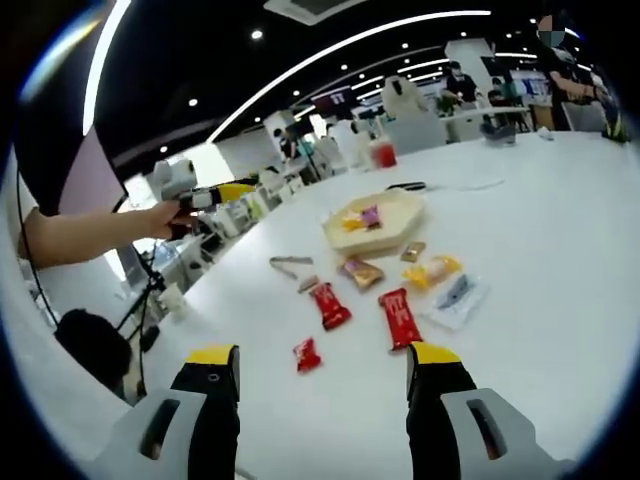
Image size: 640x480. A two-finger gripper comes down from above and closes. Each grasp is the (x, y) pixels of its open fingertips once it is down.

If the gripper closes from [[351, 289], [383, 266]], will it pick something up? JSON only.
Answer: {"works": true}

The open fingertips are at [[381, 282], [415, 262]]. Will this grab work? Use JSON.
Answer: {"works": false, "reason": "slips"}

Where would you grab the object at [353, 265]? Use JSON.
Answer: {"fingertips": [[345, 282], [373, 263]]}

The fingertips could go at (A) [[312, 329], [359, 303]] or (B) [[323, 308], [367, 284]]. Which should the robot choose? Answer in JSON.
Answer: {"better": "A", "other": "finger_hits_object"}

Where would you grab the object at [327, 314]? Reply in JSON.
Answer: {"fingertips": [[312, 311], [343, 294]]}

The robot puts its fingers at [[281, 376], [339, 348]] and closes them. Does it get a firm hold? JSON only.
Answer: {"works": true}

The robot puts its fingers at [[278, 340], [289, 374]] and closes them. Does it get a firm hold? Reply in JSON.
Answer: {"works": false, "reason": "misses"}

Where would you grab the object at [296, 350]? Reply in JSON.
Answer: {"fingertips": [[301, 330], [321, 382]]}

